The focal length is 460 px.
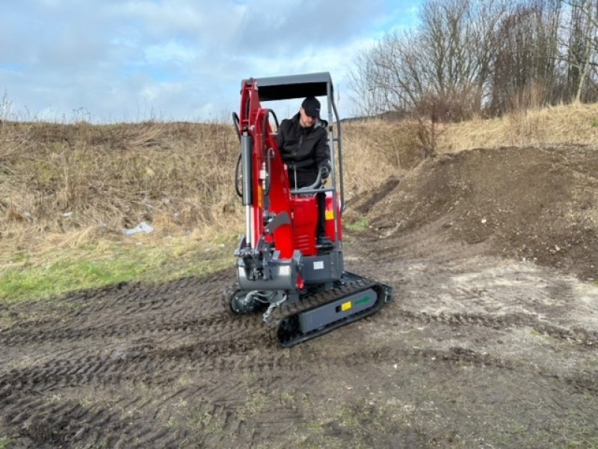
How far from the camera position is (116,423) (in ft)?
10.8

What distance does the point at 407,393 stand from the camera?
11.6ft

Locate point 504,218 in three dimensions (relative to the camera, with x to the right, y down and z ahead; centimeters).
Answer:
(359, -10, 803)

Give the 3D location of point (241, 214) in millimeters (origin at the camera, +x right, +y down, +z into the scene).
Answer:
(-1446, -252, 11508)

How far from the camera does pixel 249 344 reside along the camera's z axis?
441cm

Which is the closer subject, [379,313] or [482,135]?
[379,313]

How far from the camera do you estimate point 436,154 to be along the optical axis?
13.4m

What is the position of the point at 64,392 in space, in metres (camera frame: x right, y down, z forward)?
(-1.88, 1.35, 3.70)

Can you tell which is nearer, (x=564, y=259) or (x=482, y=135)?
(x=564, y=259)

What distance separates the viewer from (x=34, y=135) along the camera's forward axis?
12.6 meters

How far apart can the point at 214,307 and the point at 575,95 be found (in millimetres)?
20521

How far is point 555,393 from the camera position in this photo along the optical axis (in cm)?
349

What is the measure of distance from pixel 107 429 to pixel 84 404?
434 millimetres

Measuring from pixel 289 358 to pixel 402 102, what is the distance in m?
18.3

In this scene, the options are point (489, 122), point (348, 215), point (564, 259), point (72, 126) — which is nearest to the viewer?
point (564, 259)

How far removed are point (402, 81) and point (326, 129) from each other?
20.3 meters

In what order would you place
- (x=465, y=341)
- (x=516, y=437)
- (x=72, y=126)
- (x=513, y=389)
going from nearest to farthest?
(x=516, y=437), (x=513, y=389), (x=465, y=341), (x=72, y=126)

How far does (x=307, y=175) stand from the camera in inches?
194

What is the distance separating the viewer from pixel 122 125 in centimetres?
1477

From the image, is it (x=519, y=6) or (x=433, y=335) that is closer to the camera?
(x=433, y=335)

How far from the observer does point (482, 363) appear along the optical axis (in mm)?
3947

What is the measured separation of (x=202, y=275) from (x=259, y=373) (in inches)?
126

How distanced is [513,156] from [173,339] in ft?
26.9
